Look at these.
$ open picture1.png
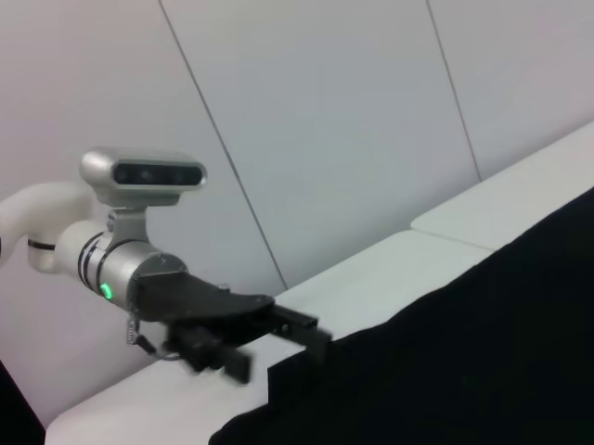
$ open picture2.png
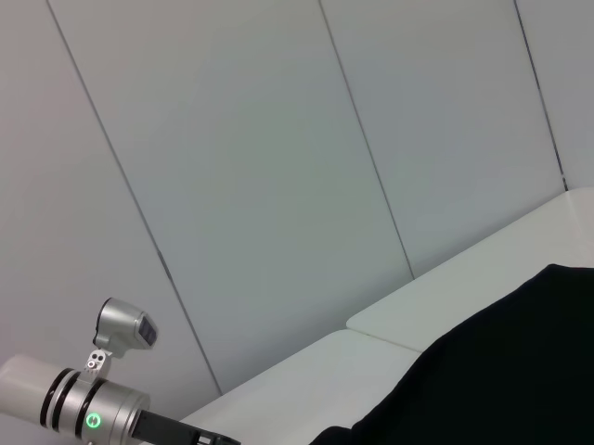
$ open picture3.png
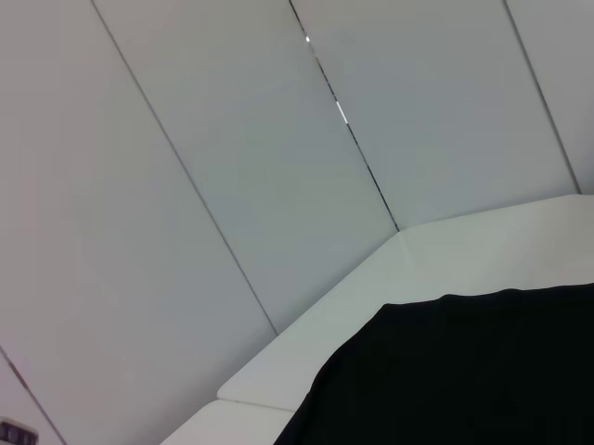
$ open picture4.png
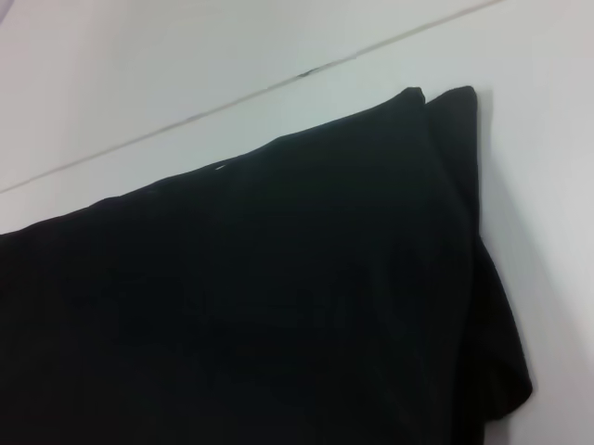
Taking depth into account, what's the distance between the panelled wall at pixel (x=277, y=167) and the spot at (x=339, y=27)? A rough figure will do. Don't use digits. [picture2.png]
two hundred forty-six millimetres
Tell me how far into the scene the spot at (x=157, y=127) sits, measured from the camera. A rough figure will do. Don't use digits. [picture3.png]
nine hundred fifty-three millimetres
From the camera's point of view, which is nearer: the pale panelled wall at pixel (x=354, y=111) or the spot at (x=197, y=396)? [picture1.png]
the spot at (x=197, y=396)
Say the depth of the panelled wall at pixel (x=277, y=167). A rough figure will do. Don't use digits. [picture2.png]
eight hundred ninety millimetres
